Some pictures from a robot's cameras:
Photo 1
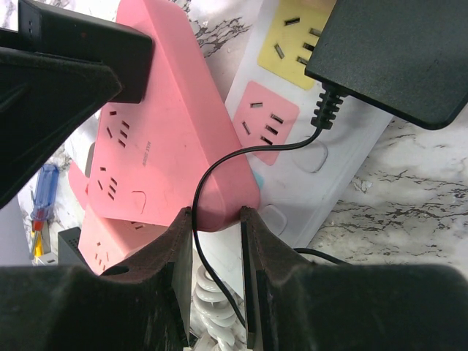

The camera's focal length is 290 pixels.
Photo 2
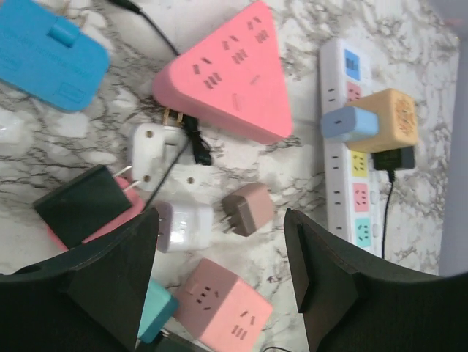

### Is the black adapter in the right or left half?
left

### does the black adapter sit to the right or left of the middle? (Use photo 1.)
right

